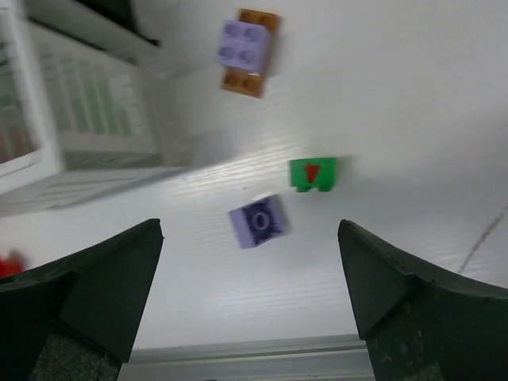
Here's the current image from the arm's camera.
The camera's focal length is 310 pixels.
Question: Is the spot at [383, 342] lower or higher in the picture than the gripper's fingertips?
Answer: lower

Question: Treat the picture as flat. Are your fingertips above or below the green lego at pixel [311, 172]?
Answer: below

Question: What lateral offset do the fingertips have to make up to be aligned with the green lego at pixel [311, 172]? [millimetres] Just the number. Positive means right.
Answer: 41

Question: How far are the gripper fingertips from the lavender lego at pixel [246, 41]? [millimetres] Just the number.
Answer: 146

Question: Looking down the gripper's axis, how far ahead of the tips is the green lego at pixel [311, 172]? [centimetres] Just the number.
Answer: 6.8

